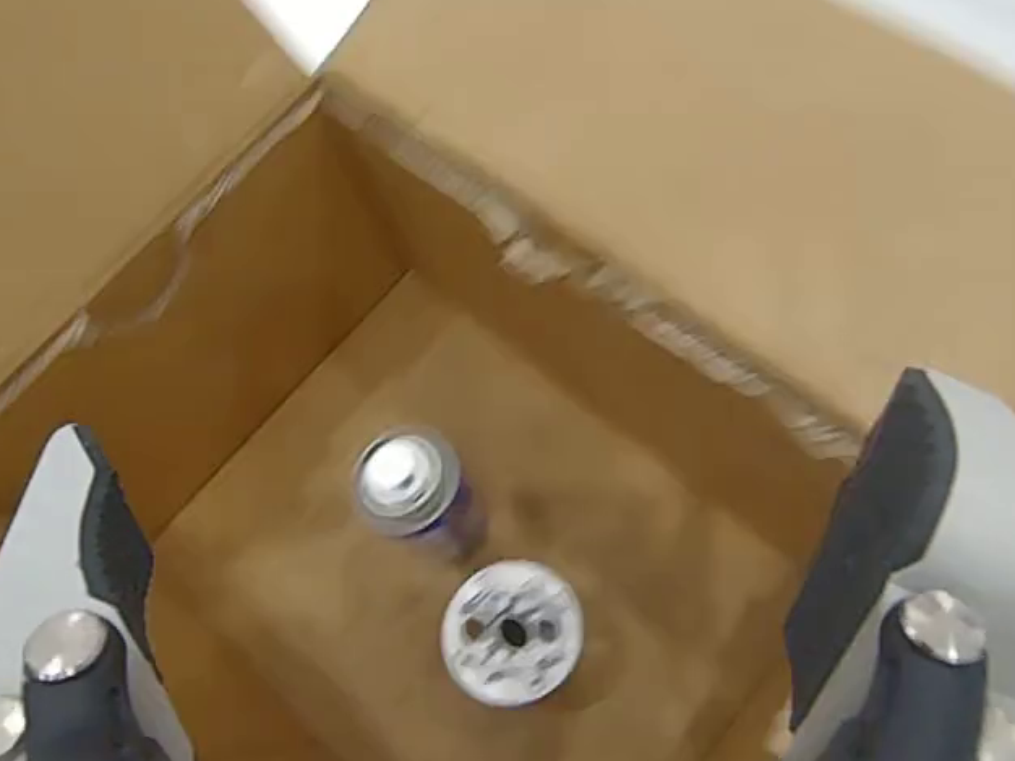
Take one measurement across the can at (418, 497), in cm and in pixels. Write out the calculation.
True size ~ 4.0 cm
Edges: (368, 518), (464, 479)
Size in the image = sqrt((464 - 368)**2 + (518 - 479)**2) = 104 px
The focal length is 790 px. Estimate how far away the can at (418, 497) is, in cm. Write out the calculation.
Depth = focal length * true size / size in the image = 790 * 4.0 / 104 = 30.4 cm
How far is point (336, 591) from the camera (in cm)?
39.4
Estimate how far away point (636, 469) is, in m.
0.401
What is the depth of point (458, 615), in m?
0.338
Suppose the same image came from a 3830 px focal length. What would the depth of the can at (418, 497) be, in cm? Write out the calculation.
Depth = focal length * true size / size in the image = 3830 * 4.0 / 104 = 147.3 cm
